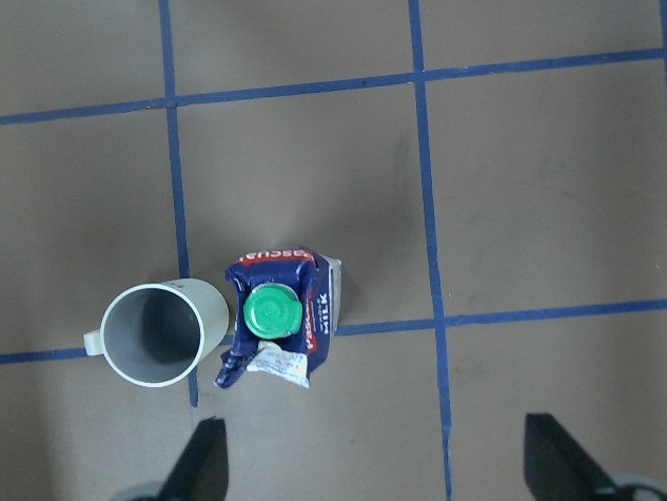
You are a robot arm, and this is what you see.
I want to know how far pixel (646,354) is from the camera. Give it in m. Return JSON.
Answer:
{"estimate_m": 0.466}
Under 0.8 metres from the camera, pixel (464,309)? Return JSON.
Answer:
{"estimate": true}
